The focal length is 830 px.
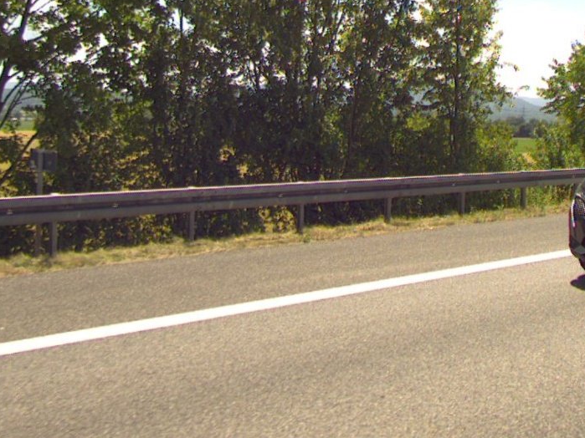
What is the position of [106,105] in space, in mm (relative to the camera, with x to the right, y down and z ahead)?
(-3489, -2046, 15418)

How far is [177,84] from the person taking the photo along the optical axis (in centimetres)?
1441

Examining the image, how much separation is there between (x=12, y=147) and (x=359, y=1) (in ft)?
30.7

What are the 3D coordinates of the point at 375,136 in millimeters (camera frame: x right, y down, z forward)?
(1778, -1716, 17875)

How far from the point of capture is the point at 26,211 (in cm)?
936

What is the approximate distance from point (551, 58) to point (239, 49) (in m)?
15.9

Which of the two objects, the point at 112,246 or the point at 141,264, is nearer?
the point at 141,264

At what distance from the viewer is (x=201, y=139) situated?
1449cm

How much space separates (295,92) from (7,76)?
19.3 ft

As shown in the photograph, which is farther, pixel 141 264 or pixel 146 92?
pixel 146 92

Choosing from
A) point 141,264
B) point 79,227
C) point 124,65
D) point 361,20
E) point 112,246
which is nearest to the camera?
point 141,264

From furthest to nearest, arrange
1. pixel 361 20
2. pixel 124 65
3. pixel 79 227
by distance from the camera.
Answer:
1. pixel 361 20
2. pixel 124 65
3. pixel 79 227

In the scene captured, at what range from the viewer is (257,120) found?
51.8 ft

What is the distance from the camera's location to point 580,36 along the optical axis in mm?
26519

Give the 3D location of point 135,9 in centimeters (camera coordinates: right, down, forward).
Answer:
(-334, -428, 1724)

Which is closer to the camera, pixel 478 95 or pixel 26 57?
pixel 26 57

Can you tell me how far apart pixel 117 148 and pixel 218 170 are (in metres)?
2.03

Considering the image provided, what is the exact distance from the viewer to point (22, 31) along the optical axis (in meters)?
14.5

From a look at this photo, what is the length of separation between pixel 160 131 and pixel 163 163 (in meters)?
0.94

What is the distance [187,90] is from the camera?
14500 millimetres

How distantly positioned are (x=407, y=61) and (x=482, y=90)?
3254 mm

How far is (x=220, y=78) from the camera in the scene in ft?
47.6

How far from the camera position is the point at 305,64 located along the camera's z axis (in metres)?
17.0
